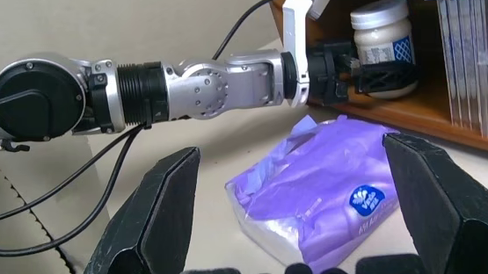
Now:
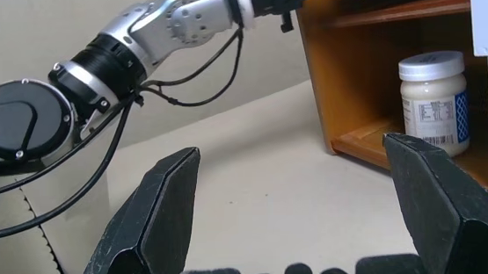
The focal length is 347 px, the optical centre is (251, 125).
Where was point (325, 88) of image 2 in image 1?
hidden
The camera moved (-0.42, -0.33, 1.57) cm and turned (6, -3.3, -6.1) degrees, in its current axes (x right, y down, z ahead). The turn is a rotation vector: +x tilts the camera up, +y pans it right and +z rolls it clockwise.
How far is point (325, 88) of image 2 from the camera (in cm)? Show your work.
Same point in image 1: hidden, so can't triangulate
Depth by eye ≈ 41.8 cm
